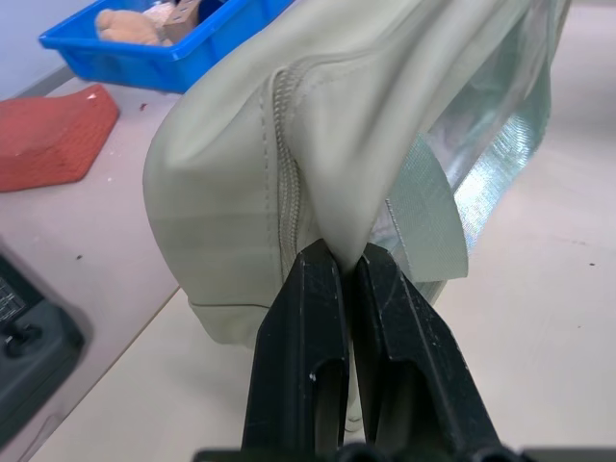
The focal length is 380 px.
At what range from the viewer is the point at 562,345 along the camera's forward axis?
193 millimetres

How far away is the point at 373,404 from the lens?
6.6cm

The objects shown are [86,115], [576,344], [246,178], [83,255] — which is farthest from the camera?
[86,115]

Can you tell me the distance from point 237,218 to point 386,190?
0.154ft

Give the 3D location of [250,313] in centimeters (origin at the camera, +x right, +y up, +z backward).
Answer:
(-2.2, -3.0, -13.9)

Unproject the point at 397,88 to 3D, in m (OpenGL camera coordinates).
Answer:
(0.020, 0.032, -0.083)

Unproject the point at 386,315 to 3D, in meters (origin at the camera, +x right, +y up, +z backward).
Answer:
(0.013, -0.014, -0.066)

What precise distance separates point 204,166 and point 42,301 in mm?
207

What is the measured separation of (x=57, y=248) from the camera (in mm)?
313

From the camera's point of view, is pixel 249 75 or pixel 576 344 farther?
pixel 576 344

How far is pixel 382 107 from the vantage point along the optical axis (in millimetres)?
83

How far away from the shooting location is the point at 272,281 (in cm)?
12.1

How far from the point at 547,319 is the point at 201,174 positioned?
0.649 feet

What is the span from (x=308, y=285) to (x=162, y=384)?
187mm

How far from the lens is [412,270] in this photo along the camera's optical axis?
12.6 centimetres

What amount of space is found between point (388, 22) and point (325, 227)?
66 millimetres

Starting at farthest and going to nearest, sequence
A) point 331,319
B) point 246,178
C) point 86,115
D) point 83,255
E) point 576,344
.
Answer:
1. point 86,115
2. point 83,255
3. point 576,344
4. point 246,178
5. point 331,319

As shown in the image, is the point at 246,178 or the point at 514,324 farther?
the point at 514,324

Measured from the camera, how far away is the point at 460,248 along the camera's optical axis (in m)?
0.128

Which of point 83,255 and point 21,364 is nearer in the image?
point 21,364

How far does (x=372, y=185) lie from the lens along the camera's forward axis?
0.080m

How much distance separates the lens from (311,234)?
10.1 cm

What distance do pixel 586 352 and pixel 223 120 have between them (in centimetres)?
20.6
